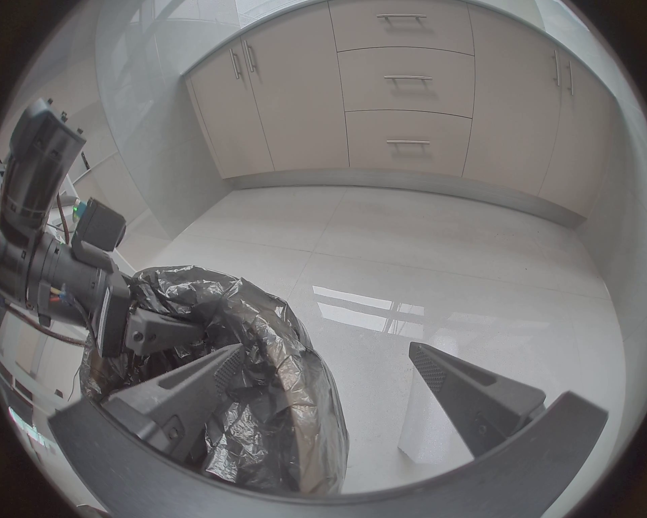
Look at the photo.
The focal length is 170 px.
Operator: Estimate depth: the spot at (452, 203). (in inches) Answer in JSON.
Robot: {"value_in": 23.7}
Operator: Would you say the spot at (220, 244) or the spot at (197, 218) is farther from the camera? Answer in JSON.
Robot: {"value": "spot at (197, 218)"}
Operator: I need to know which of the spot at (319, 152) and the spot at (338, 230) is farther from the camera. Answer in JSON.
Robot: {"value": "spot at (319, 152)"}
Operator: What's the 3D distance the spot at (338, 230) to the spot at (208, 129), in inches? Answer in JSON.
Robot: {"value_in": 36.2}
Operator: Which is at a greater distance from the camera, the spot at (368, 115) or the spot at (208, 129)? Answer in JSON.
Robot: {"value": "spot at (208, 129)"}
